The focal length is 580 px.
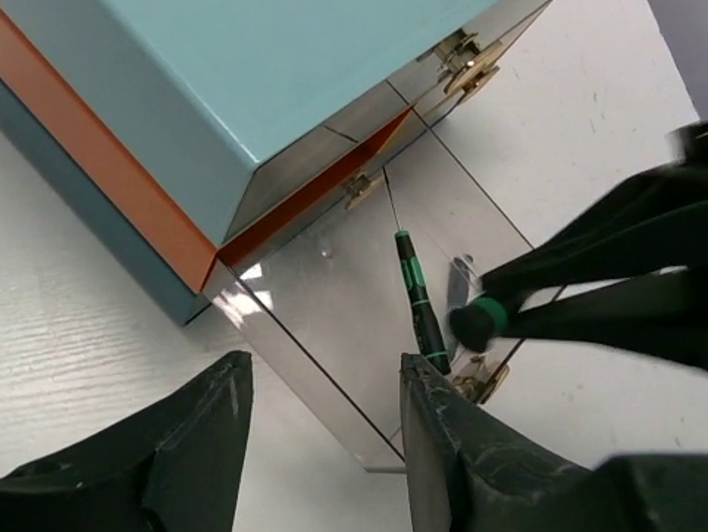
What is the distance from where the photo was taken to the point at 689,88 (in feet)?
2.61

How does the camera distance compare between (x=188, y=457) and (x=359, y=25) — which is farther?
(x=359, y=25)

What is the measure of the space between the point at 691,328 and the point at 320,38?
166 mm

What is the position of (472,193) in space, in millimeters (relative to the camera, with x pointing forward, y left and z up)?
(367, -74, 45)

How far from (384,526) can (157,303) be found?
22.7cm

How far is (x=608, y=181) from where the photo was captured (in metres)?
0.62

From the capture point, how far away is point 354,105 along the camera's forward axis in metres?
0.23

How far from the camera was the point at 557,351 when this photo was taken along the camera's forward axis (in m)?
0.52

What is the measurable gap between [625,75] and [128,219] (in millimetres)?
619

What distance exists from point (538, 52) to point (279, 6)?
1.654 feet

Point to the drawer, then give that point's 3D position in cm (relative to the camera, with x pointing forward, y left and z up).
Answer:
(328, 297), at (45.3, 2.0, -2.5)

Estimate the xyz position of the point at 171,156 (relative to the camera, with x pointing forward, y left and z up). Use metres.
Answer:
(0.235, 0.074, 0.044)

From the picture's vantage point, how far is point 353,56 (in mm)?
232

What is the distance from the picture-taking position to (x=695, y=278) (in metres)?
0.18

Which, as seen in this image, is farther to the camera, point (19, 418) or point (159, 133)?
point (19, 418)

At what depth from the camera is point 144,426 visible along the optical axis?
9.2 centimetres

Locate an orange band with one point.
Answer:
[63,119]

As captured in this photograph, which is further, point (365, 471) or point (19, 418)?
point (365, 471)

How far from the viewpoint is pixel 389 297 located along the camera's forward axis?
18.66 inches
